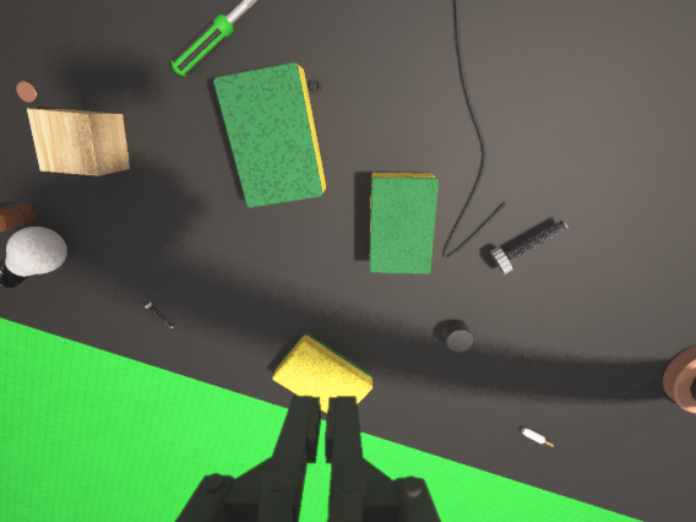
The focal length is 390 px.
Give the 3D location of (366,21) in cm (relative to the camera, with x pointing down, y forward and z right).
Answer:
(-21.2, 35.0, 1.7)

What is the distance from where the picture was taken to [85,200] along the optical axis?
0.42 meters

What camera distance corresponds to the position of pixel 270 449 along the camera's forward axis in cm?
146.8

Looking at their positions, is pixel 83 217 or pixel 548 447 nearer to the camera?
pixel 83 217

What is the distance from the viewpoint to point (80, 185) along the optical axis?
41.4cm

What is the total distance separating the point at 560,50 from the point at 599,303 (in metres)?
0.27

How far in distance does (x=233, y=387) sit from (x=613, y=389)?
0.47m

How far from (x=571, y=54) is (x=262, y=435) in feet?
4.83

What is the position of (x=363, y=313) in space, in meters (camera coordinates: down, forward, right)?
(0.061, 0.450, 0.018)

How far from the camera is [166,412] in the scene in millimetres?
1428

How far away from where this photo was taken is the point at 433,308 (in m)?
0.44

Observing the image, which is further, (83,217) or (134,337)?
(134,337)

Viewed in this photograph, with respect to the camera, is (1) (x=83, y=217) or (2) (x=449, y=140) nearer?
(2) (x=449, y=140)

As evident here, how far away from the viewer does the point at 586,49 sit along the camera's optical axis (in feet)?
1.14

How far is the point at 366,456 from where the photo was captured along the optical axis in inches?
57.45

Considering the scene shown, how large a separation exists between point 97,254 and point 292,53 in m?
0.30

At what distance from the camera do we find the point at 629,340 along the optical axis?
0.45m
